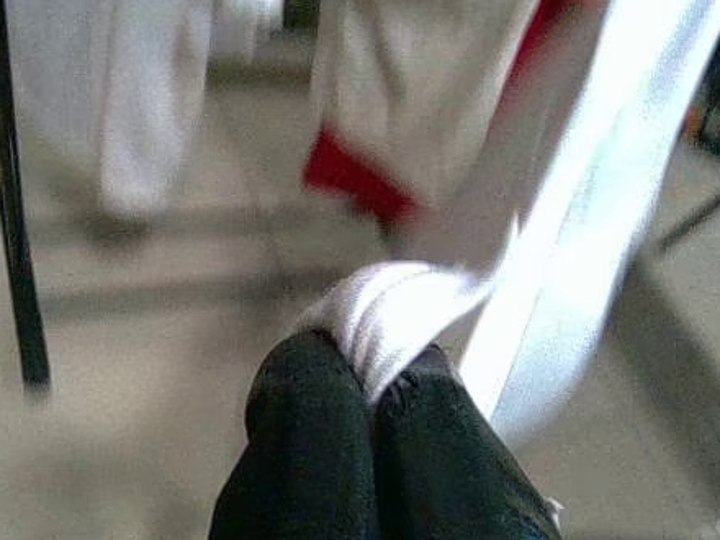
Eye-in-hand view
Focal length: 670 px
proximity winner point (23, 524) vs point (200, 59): point (200, 59)
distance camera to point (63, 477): 785 millimetres
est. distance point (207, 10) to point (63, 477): 580 millimetres
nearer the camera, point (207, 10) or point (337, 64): point (207, 10)
